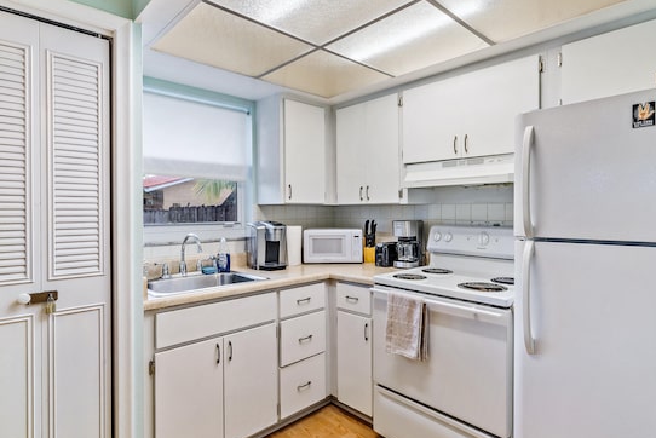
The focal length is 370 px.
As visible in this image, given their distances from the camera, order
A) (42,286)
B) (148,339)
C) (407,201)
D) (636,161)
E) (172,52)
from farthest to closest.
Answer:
(407,201)
(172,52)
(148,339)
(42,286)
(636,161)

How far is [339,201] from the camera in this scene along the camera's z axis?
2948mm

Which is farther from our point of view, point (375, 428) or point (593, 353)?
point (375, 428)

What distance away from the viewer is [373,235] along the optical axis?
2873 mm

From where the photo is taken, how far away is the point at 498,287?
1798 mm

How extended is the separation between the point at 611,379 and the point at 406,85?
1.97 metres

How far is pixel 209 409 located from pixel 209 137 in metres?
1.77

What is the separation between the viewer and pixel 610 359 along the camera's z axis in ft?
3.74

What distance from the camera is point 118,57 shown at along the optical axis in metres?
1.56

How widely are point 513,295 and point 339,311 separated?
1.10 meters

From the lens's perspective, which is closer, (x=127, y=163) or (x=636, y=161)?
(x=636, y=161)

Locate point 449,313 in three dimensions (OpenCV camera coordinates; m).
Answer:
(0.58, 0.45, 1.74)

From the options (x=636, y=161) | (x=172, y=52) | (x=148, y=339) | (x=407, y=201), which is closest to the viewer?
(x=636, y=161)

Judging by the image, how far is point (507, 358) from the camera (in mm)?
1539

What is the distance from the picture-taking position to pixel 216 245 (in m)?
2.68

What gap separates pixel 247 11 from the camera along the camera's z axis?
5.35ft

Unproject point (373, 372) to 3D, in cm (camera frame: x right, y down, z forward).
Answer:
(27, 89, 214)

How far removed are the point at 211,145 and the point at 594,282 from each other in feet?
7.99

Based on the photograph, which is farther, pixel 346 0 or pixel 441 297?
pixel 441 297

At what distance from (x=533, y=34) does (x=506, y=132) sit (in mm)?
473

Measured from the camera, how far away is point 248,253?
281 cm

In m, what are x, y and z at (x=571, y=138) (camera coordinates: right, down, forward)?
(0.84, -0.28, 1.23)

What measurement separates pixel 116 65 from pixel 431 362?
194 centimetres
